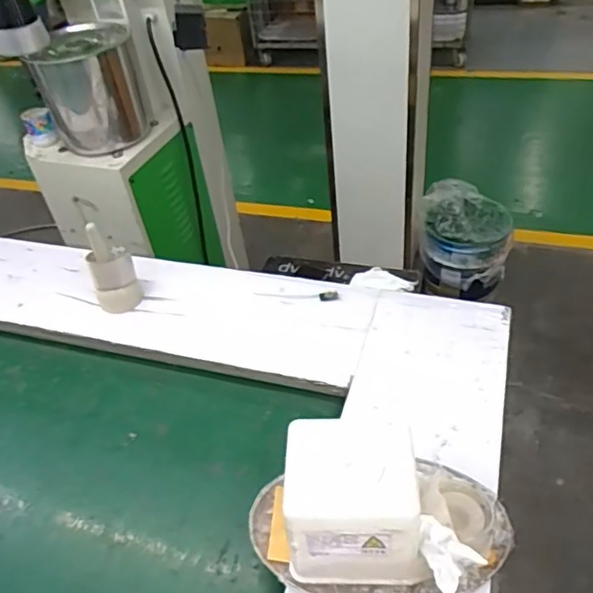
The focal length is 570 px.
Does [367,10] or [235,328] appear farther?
[367,10]

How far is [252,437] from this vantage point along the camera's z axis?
956mm

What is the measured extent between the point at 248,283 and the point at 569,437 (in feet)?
3.61

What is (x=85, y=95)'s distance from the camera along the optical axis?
141.8 centimetres

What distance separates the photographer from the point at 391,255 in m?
2.04

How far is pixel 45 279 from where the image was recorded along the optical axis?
1298 mm

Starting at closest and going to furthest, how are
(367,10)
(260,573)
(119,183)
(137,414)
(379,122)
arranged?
(260,573)
(137,414)
(119,183)
(367,10)
(379,122)

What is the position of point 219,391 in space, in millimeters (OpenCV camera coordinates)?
(-139, 171, 1028)

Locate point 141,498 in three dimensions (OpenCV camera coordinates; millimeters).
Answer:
(-244, 319, 899)

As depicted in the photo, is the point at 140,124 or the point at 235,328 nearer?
the point at 235,328

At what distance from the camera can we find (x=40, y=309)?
4.010 feet

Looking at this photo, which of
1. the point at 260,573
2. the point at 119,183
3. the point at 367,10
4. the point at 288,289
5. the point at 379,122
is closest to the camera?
the point at 260,573

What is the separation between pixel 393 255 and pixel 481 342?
3.537ft

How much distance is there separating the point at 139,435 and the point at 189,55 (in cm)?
110.4

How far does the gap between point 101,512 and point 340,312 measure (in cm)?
53.2

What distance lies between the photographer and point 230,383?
3.400ft

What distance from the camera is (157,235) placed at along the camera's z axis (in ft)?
5.21

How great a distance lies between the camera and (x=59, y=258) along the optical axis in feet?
4.38

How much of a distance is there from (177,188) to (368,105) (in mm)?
639

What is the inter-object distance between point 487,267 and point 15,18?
5.601 ft

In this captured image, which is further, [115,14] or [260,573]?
[115,14]

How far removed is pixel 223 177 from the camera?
1880 mm

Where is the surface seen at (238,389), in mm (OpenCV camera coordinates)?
(-104, 168, 1028)
